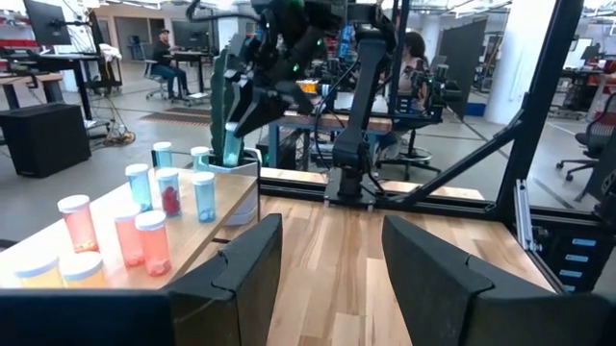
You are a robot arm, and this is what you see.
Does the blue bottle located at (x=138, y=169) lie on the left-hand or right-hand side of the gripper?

Left, no doubt.

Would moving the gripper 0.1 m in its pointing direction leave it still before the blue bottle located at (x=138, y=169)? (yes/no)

yes

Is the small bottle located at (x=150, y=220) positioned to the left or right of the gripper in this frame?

Should be left.

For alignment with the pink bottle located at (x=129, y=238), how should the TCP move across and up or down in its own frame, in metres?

The alignment correction needed for the pink bottle located at (x=129, y=238) in the tool frame is 0.191 m to the left and 0.109 m down.

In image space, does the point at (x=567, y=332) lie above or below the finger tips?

The point at (x=567, y=332) appears below the finger tips in the picture.

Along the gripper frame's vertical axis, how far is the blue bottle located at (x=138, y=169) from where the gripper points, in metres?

In the end effector's frame, the vertical correction needed to align with the blue bottle located at (x=138, y=169) is 0.075 m down.

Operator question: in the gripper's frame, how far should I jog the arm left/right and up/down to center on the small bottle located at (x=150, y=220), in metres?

Shift 0.159 m to the left and 0.083 m down.

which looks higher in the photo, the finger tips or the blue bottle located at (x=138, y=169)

In the photo, the blue bottle located at (x=138, y=169) appears higher than the finger tips.

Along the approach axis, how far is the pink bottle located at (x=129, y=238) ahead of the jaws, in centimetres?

17.1 cm.

